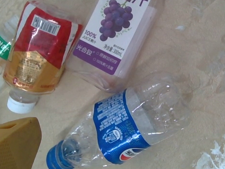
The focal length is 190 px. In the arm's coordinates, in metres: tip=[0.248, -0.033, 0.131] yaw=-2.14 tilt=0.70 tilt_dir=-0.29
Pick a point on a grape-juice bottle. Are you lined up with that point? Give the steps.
Grape-juice bottle: at (122, 20)
Where the gripper would land if lowered straight down: (155, 114)
Offset right in the image ≈ -0.031 m
Offset up in the image ≈ 0.089 m
Image right, in the arm's axes = (cos(yaw), sin(yaw)) = (cos(-2.14), sin(-2.14)) = (-0.539, -0.842)
Image up, in the arm's axes = (-sin(yaw), cos(yaw)) = (0.842, -0.539)
Move = offset right × image right + offset up × image up = -0.031 × (-0.539, -0.842) + 0.089 × (0.842, -0.539) = (0.092, -0.022) m
Goal = tip + move = (0.248, -0.033) + (0.092, -0.022) = (0.340, -0.055) m
Distance to move = √(0.092² + (-0.022)²) = 0.095 m
Lined up (within 0.02 m)? 0.095 ≥ 0.02, so no
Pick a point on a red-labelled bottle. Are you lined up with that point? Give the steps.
Red-labelled bottle: at (37, 57)
Where the gripper would land if lowered straight down: (155, 114)
Offset right in the image ≈ -0.116 m
Offset up in the image ≈ 0.054 m
Image right, in the arm's axes = (cos(yaw), sin(yaw)) = (cos(-2.14), sin(-2.14)) = (-0.539, -0.842)
Image up, in the arm's axes = (-sin(yaw), cos(yaw)) = (0.842, -0.539)
Move = offset right × image right + offset up × image up = -0.116 × (-0.539, -0.842) + 0.054 × (0.842, -0.539) = (0.108, 0.069) m
Goal = tip + move = (0.248, -0.033) + (0.108, 0.069) = (0.356, 0.036) m
Distance to move = √(0.108² + 0.069²) = 0.128 m
Lined up (within 0.02 m)? 0.128 ≥ 0.02, so no
